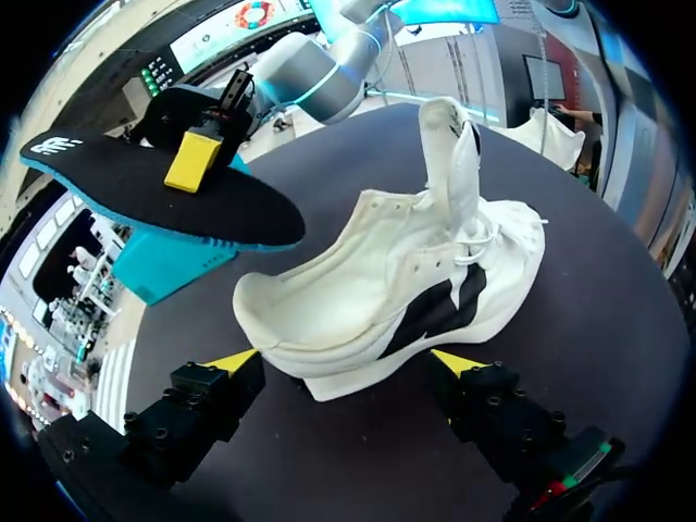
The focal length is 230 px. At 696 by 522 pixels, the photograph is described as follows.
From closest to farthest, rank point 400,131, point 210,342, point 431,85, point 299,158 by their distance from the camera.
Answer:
point 210,342 < point 400,131 < point 299,158 < point 431,85

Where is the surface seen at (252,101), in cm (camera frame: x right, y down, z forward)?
(-8.1, -14.4, 15.1)

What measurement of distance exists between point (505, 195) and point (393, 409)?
1.041 feet

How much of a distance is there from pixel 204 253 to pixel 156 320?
0.672 feet

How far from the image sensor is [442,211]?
15.7 centimetres

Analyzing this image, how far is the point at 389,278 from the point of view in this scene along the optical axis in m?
0.192

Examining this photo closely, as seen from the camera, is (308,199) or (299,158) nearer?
(308,199)

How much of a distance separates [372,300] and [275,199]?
0.369 ft

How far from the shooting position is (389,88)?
12.963 ft

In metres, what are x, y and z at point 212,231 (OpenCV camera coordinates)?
(-0.060, -0.016, 0.091)

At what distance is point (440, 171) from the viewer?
0.137 m

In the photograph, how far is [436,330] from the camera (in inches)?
5.86

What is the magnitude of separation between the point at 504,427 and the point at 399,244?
15.5cm

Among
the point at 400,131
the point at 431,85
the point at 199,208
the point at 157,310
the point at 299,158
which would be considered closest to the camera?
the point at 199,208

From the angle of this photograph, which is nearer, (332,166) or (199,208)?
(199,208)

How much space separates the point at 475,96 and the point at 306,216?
144.19 inches

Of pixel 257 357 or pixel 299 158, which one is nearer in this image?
pixel 257 357

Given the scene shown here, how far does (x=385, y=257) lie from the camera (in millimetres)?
188

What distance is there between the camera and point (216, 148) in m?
0.114

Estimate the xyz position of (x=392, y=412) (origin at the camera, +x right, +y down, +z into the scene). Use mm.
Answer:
(38, 120, 159)

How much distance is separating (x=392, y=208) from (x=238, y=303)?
120 millimetres

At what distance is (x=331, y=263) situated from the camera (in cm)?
17.4

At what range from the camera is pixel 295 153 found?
0.660 meters
